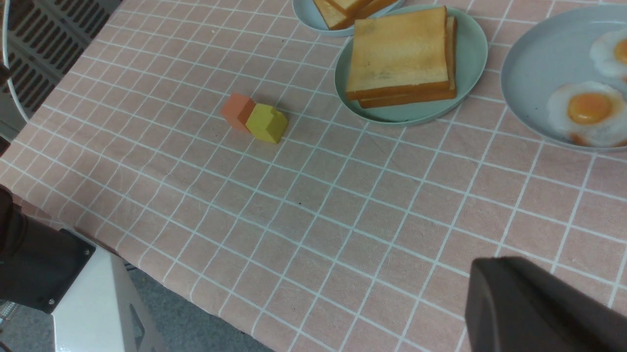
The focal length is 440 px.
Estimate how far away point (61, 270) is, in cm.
58.4
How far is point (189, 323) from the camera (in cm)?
141.6
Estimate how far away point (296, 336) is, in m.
0.449
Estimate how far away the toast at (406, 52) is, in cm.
50.5
